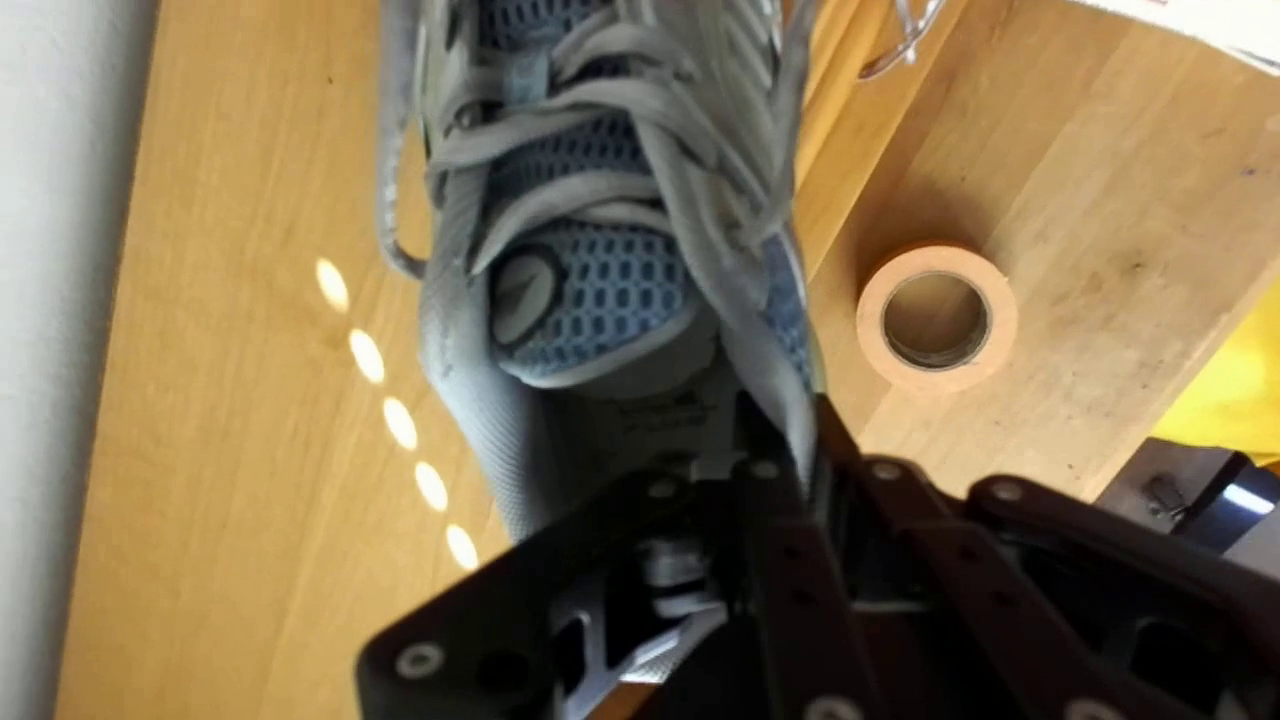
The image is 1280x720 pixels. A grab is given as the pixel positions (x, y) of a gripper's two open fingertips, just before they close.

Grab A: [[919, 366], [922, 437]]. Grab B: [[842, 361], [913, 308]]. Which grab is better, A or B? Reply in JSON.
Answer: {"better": "B", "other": "finger_hits_object"}

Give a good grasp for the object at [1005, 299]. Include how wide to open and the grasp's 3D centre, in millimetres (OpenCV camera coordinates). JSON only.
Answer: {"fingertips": [[921, 318], [999, 257]], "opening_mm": 74, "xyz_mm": [251, -60, 588]}

